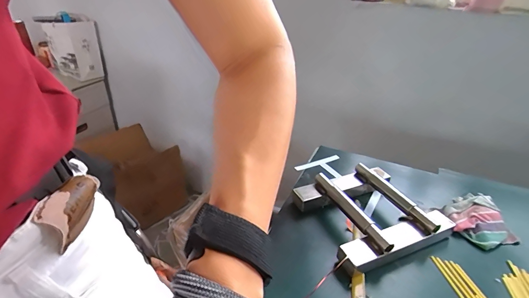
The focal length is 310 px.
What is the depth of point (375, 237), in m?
0.49
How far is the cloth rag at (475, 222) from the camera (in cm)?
51.5
